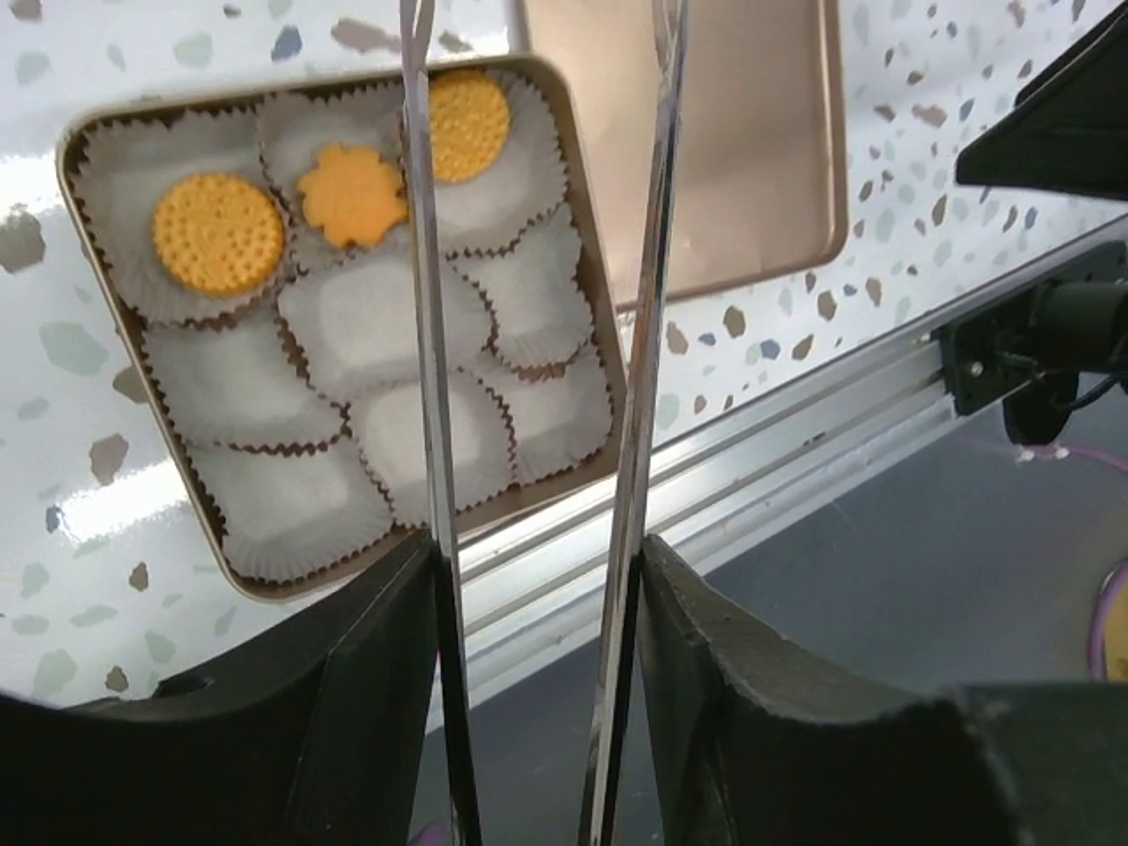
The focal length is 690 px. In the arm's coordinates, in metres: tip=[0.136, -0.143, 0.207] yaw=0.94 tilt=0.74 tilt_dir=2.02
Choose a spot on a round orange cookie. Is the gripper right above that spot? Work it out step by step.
Round orange cookie: at (467, 101)
Where the gripper would land: (388, 402)
Error right in the picture ≈ 0.034 m
Error up in the picture ≈ 0.129 m
Picture right, in the arm's axes = (cos(yaw), sin(yaw)) = (cos(0.94), sin(0.94)) = (0.590, 0.808)
Picture up, in the arm's axes = (-sin(yaw), cos(yaw)) = (-0.808, 0.590)
Move = error right × picture right + error up × picture up = 0.034 × (0.590, 0.808) + 0.129 × (-0.808, 0.590) = (-0.084, 0.104) m
New position = tip + move = (0.136, -0.143) + (-0.084, 0.104) = (0.052, -0.039) m
Length of the move = √((-0.084)² + 0.104²) = 0.134 m
Lined up (within 0.02 m)? 0.134 ≥ 0.02, so no
